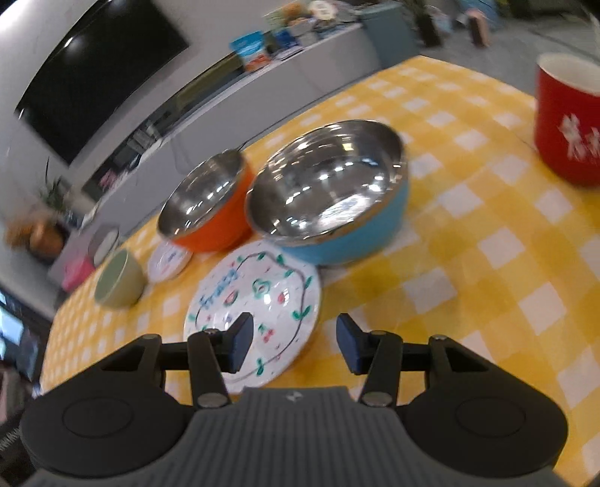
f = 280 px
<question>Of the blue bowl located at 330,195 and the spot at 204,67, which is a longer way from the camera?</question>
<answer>spot at 204,67</answer>
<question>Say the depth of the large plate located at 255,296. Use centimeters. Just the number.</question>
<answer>24.0</answer>
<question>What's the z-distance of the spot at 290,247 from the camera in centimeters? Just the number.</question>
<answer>17.3</answer>
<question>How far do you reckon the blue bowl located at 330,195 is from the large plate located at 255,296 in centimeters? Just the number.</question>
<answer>10.6</answer>
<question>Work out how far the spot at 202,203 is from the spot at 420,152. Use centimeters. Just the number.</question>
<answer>24.7</answer>
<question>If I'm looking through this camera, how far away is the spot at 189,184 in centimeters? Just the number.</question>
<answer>31.7</answer>
